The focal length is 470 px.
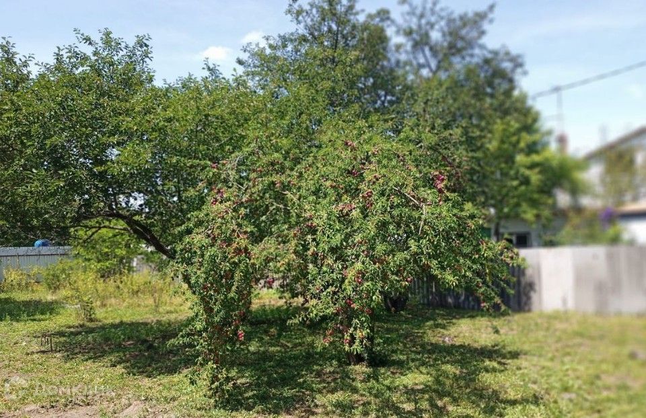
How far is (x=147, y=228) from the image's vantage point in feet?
25.6

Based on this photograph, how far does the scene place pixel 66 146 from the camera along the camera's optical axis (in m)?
6.45

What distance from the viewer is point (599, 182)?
2.85ft

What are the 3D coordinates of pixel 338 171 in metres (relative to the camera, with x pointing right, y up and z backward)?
(0.17, 0.41, -5.05)

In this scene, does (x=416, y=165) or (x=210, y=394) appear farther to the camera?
(x=416, y=165)

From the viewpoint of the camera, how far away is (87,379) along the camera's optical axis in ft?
19.7

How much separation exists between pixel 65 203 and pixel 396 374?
4.96 meters

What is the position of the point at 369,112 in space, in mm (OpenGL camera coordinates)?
(991, 2047, -9992)

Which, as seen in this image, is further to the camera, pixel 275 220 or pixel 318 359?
pixel 318 359

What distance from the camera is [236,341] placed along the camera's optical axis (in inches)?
206

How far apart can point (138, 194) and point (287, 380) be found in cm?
352

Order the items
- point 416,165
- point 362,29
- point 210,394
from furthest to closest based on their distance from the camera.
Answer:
point 362,29, point 416,165, point 210,394

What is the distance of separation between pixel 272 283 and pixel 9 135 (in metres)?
4.47

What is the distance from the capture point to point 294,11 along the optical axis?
8.83 m

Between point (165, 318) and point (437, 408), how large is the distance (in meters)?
7.43

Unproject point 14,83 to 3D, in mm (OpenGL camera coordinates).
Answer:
(-4720, 1920, -7211)

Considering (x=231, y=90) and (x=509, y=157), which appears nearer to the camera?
(x=509, y=157)

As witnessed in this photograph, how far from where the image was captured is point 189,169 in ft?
21.6

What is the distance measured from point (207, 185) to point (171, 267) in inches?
47.5

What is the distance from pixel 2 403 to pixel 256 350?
3.36m

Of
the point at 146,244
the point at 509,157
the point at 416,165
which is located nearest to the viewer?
the point at 509,157

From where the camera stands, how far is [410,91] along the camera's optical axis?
12266mm

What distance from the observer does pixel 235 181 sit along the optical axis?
5391mm
